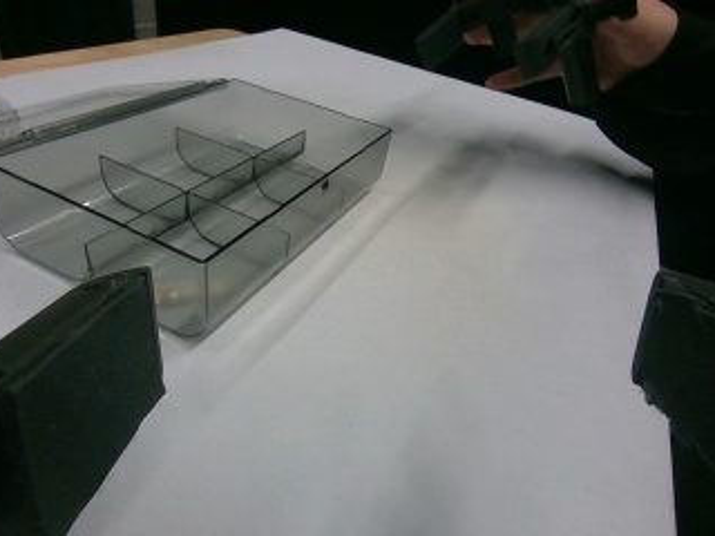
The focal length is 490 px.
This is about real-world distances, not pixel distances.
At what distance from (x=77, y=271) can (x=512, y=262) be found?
9.13 inches

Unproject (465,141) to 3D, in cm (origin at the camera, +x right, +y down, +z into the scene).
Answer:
(9.9, -11.6, 44.7)

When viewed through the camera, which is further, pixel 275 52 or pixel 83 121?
pixel 275 52

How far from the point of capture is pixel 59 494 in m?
0.059

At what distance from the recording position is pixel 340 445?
0.568 feet

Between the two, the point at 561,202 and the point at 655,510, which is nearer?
the point at 655,510

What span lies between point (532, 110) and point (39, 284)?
53.9 centimetres

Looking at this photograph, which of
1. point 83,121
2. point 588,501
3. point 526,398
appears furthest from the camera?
point 83,121

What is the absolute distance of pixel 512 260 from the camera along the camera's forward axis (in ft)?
0.967

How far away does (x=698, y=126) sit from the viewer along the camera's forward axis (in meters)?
0.395

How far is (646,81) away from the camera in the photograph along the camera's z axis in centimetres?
38.8

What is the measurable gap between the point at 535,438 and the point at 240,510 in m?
0.115

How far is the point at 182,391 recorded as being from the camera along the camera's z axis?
7.06 inches

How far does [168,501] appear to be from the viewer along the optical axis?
147mm

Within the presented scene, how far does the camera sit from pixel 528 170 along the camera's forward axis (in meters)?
0.416

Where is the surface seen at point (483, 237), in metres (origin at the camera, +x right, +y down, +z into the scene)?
(0.080, -0.019, 0.311)

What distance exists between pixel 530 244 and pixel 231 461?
9.14 inches
